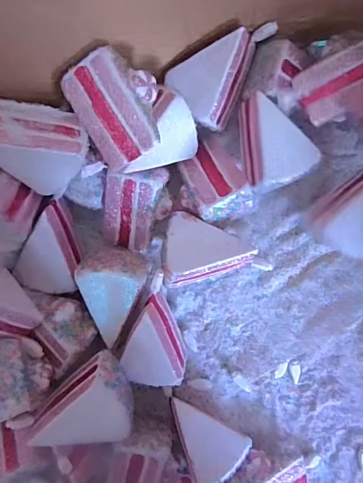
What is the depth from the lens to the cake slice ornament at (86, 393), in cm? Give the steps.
Opposite edges: (30, 427), (132, 426)
Real size across the line of sight: about 9.2 cm
Size in the image = sqrt((132 - 30)^2 + (427 - 426)^2) = 102 px
Focal length: about 410 px
Depth = focal length * real size / size in the image = 410 * 9.2 / 102 = 37.0 cm
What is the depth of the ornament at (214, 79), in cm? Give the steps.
Opposite edges: (176, 93), (251, 33)
Real size across the line of sight: about 9.6 cm
Size in the image = sqrt((251 - 176)^2 + (93 - 33)^2) = 96 px
Depth = focal length * real size / size in the image = 410 * 9.6 / 96 = 41.0 cm
